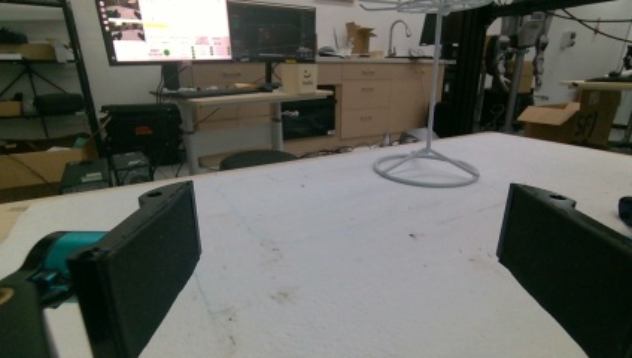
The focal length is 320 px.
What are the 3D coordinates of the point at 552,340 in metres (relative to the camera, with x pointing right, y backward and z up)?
(0.124, -0.168, -0.085)

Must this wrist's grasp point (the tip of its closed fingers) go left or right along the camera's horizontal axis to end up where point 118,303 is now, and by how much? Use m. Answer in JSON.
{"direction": "left", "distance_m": 0.045}

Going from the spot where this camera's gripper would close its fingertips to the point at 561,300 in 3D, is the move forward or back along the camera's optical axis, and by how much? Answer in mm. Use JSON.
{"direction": "back", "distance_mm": 42}

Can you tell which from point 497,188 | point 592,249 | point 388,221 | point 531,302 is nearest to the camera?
point 592,249

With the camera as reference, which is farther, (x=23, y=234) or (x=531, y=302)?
(x=23, y=234)

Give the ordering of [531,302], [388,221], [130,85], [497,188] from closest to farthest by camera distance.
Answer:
1. [531,302]
2. [388,221]
3. [497,188]
4. [130,85]

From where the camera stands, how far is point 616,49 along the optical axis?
335.9cm

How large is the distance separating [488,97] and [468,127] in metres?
1.399

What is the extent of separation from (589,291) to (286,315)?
0.152 m

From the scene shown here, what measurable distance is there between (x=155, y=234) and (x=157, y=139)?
8.936 feet

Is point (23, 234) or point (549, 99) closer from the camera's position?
point (23, 234)

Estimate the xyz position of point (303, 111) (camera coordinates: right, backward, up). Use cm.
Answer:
(-11.8, -290.6, 60.8)

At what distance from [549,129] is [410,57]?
155.2cm

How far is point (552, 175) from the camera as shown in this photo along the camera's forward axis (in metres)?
0.424

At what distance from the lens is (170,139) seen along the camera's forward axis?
251.3 cm

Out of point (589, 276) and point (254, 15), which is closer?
point (589, 276)

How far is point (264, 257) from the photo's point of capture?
24.5 cm

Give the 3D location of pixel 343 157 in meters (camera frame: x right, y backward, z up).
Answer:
(0.042, -0.502, 0.033)

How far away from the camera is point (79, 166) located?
1.460 metres

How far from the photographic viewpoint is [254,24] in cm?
181.2

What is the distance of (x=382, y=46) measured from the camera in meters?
3.275

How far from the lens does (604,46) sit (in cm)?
340.5

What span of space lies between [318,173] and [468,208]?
0.188m

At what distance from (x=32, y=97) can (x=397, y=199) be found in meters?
3.186

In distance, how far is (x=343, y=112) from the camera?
119.29 inches

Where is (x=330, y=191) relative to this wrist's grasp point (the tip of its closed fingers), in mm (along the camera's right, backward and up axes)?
(6, -256, -7)

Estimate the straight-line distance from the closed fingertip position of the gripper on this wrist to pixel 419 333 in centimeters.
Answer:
10.7
